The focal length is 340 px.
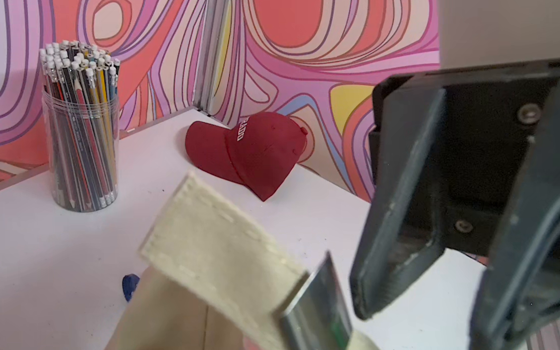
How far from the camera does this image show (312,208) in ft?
1.979

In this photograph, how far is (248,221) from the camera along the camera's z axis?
0.077 m

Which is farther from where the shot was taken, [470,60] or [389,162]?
[470,60]

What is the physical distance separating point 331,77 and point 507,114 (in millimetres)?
596

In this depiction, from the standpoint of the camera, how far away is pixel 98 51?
0.391 meters

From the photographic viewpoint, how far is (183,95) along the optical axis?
78.1 cm

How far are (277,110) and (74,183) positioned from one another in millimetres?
465

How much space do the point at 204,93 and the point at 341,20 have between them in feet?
1.143

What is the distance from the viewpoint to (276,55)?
2.390 ft

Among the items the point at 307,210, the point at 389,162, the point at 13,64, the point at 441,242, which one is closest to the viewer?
the point at 389,162

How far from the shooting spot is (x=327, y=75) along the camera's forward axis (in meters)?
0.698

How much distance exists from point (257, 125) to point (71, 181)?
0.311 meters

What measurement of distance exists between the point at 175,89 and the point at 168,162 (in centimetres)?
22.3

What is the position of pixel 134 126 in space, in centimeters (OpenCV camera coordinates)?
(-29.8, -9.2, 66.8)

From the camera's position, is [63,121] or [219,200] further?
[63,121]

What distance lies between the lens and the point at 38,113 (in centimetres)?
47.4

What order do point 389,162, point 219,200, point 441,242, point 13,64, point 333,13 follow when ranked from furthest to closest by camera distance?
point 333,13
point 13,64
point 441,242
point 389,162
point 219,200

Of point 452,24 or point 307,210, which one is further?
point 307,210

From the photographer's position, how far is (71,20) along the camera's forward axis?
1.544 feet

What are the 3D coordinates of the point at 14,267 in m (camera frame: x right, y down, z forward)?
(-0.299, 0.097, 0.349)

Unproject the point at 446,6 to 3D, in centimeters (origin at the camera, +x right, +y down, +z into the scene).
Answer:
(5.9, -5.7, 13.2)

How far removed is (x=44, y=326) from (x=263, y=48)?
61.1 centimetres

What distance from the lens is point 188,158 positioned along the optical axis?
614 mm
